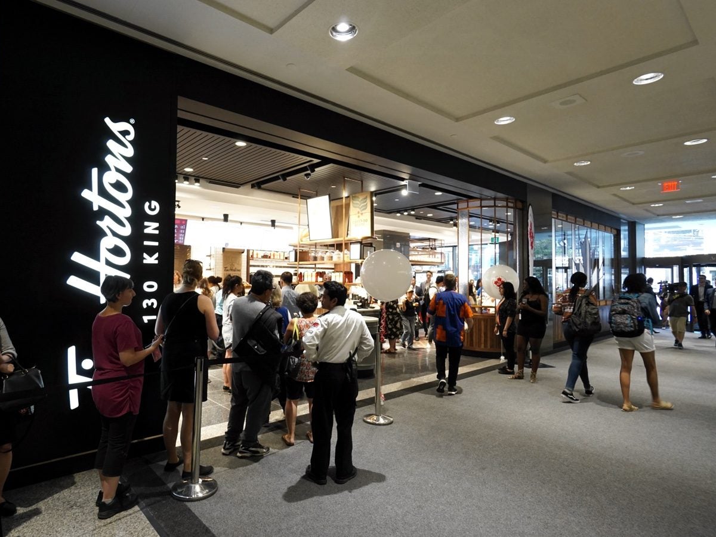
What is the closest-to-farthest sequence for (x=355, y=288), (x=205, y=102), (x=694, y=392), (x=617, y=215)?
(x=205, y=102) → (x=694, y=392) → (x=355, y=288) → (x=617, y=215)

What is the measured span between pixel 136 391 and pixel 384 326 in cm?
539

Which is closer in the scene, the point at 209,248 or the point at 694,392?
the point at 694,392

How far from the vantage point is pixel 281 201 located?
9.39 m

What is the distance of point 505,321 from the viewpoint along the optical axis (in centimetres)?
754

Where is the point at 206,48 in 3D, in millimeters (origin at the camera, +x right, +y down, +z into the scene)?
(-1394, -2005, 3546)

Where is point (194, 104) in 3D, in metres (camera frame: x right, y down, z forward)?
(-1.61, -1.60, 3.78)

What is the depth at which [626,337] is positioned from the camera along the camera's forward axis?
5156 mm

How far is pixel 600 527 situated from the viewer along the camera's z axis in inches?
106

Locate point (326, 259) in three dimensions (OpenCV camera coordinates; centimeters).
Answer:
(-68, -18, 828)

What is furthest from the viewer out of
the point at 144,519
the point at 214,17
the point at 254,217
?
the point at 254,217

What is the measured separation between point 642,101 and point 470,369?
448 centimetres

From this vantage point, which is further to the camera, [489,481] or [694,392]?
[694,392]

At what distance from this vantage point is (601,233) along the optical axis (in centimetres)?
1348

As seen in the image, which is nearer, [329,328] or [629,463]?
[329,328]

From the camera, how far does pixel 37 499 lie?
2.52 meters

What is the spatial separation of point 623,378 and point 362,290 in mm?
4502

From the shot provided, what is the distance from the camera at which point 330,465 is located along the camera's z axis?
335 centimetres

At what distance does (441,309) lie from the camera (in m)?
5.60

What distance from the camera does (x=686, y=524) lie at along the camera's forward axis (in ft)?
9.18

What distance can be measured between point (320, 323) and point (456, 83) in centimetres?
323

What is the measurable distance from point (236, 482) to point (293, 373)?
99cm

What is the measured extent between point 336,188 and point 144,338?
5574 millimetres
